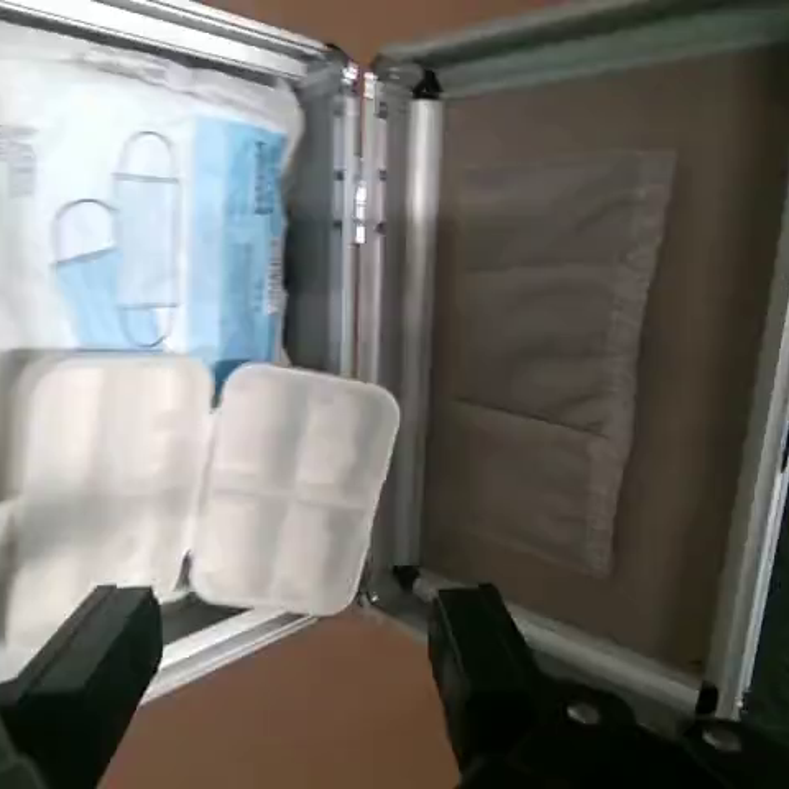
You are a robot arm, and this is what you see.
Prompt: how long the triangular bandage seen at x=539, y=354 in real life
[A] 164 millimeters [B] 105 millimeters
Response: A

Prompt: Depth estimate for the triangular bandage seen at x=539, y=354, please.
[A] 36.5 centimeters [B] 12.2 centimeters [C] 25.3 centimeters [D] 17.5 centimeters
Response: C

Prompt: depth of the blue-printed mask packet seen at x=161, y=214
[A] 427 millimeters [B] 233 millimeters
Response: B

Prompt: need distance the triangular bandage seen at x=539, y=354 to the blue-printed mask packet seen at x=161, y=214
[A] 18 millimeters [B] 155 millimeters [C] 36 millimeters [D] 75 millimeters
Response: B

